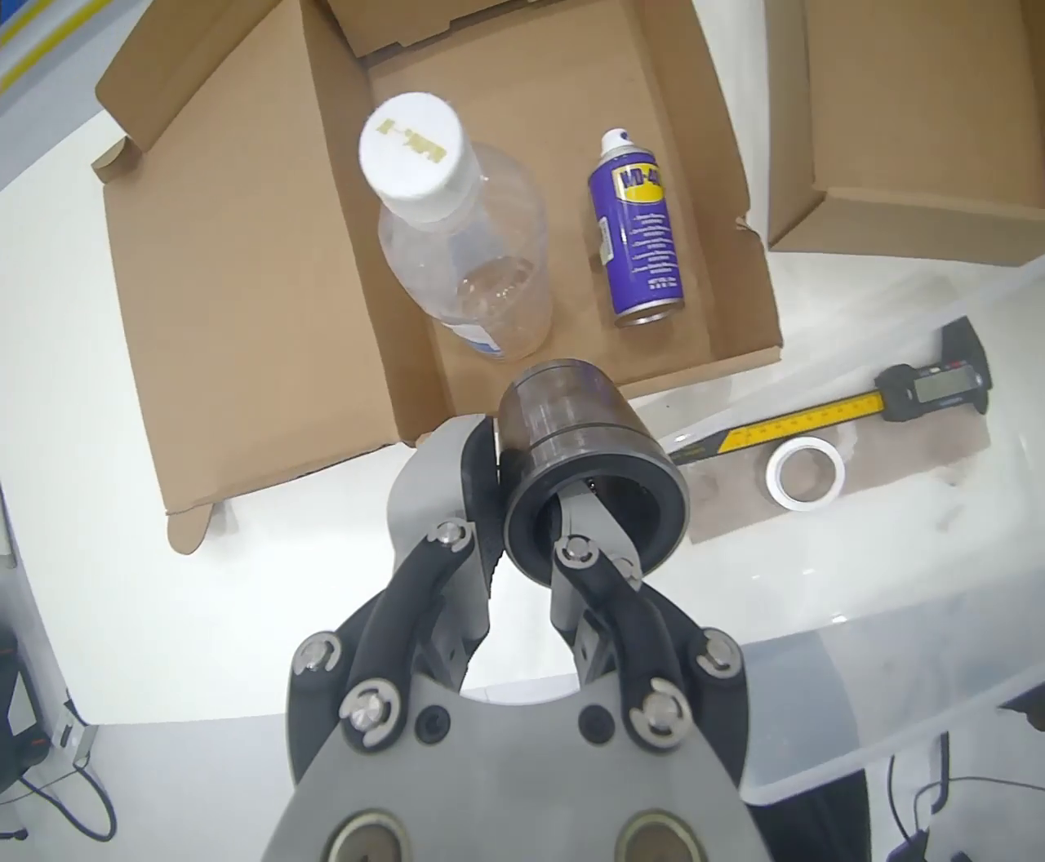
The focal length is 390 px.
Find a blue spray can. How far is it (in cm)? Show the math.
Pixel: (637, 252)
Edges: (601, 231), (669, 217)
Size in the image = √((669 − 601)² + (231 − 217)²) = 69 px
True size ≈ 4.0 cm
Depth = focal length × true size ÷ size in the image = 390 × 4.0 ÷ 69 = 22.6 cm
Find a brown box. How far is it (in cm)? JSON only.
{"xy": [281, 354], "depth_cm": 26.1}
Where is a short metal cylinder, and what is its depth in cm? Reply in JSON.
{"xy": [567, 426], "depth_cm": 11.9}
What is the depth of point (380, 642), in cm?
7.1
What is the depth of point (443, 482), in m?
0.109
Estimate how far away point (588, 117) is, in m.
0.260
